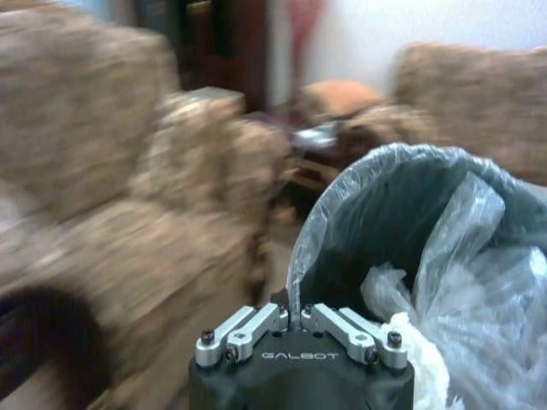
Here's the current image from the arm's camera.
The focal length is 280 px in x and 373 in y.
- Is the surface at [393, 29] further back in the scene than the surface at [236, 216]? True or false?
- True.
- Can you tell if the surface at [284, 251] is closer to the camera than the surface at [214, 214]? True or false?
- False.
- The armchair at [102, 196] nearer to the lens than the surface at [305, 113]? True or false?
- True.
- Does the surface at [244, 255] fall at a range of less than 7 feet from the camera? True or false?
- True.
- Looking at this photo, what's the depth of the surface at [368, 71] in feet? Roughly is fine.
- 7 feet.
